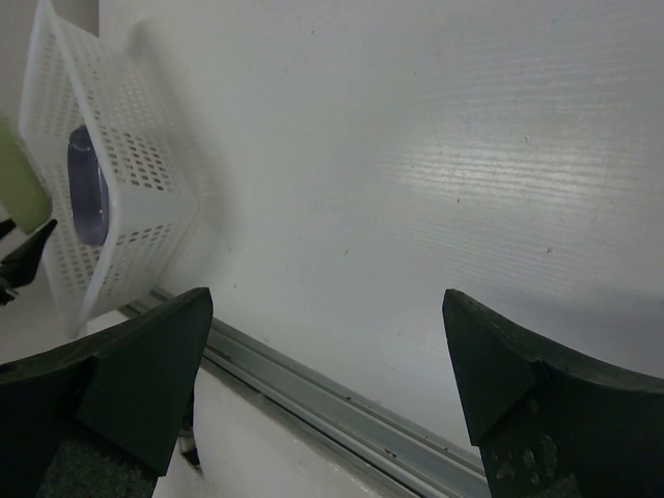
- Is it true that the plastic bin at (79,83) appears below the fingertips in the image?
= no
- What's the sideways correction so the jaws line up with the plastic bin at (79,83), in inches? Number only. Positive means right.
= -10.3
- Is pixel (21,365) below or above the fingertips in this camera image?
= below
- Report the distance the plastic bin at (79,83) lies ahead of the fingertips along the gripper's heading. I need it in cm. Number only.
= 30.7
